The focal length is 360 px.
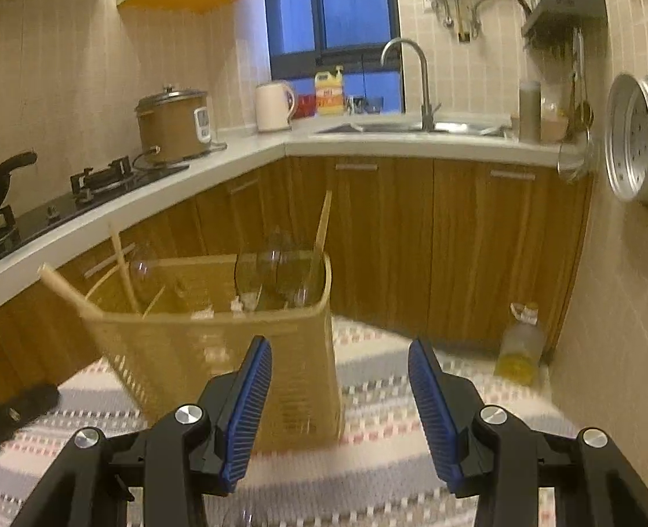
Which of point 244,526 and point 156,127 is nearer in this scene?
point 244,526

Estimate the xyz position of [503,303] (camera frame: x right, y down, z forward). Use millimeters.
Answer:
(625, 141, 1133)

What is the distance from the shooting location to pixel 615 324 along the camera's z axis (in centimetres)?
61.5

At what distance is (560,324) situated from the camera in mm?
1068

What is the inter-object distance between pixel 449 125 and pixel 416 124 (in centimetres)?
14.6

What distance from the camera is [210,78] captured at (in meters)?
1.524

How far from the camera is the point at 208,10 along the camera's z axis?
4.442ft

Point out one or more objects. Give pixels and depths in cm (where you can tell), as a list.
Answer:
- basket [227, 354]: 21.4 cm
- sink [414, 128]
- L-shaped white counter [251, 148]
- curved tap [425, 85]: 126.6 cm

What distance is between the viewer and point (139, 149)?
4.094 feet

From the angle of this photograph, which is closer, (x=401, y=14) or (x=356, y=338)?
(x=356, y=338)

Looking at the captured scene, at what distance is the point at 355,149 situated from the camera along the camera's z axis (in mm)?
1090

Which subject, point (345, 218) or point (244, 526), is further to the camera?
point (345, 218)

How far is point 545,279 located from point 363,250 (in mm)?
648

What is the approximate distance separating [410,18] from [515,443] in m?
1.698

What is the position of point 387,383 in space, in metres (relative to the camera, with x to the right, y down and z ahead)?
(0.059, 0.114, 0.323)

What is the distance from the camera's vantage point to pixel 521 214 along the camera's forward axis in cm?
97.0

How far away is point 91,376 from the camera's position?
350 millimetres

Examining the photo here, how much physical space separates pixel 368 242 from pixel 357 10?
116.7 centimetres
